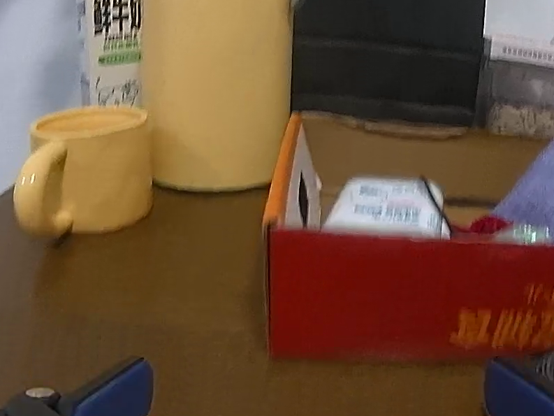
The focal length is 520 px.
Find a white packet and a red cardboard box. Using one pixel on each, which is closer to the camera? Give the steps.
White packet: pixel (385, 205), depth ≈ 28.0 cm
Red cardboard box: pixel (519, 303), depth ≈ 22.5 cm
Depths: 22.5 < 28.0
Closer to the camera: red cardboard box
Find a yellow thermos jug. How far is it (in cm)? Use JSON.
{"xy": [219, 38], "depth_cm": 38.9}
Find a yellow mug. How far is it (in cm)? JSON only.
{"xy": [88, 170], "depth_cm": 33.4}
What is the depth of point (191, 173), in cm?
42.7
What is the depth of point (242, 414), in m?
0.207
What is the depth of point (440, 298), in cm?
22.3
